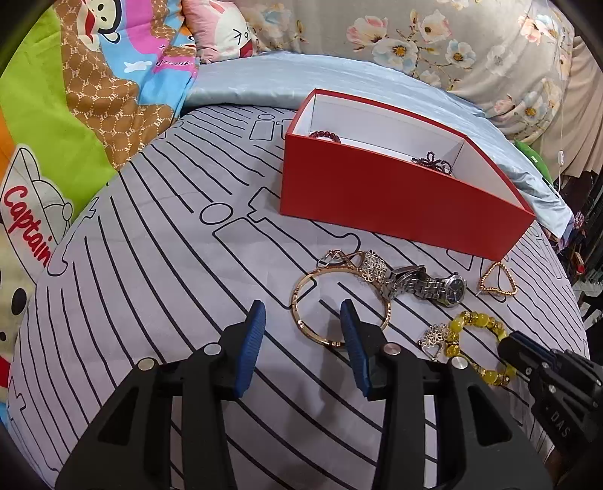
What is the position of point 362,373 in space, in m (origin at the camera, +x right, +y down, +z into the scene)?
(0.021, 0.045, 0.070)

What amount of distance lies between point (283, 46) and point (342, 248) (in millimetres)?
1139

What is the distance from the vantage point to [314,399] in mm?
98

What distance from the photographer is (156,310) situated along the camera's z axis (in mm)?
114

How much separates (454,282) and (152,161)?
0.311 meters

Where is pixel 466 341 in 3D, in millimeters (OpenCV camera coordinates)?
(116, 68, 123)

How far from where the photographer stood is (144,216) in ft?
0.517

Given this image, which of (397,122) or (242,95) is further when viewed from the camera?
(242,95)

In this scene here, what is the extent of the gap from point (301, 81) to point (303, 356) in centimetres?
48.0

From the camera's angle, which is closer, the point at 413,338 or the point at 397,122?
the point at 413,338

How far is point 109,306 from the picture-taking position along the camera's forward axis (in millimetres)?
107

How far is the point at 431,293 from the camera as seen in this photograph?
0.140 m

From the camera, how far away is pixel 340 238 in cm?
16.9

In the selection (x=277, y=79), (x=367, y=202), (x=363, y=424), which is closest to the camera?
(x=363, y=424)

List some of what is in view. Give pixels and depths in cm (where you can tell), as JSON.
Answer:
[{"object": "silver watch", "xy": [426, 288], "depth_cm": 14.0}, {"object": "blue sheet", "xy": [264, 79], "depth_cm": 37.8}, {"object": "red box", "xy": [377, 196], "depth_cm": 14.9}, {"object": "rose-gold bangle", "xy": [302, 290]}, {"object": "cartoon quilt", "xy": [75, 113]}]

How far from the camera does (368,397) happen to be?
0.064 meters

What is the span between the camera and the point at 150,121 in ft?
0.899

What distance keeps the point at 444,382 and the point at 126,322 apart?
0.163 m
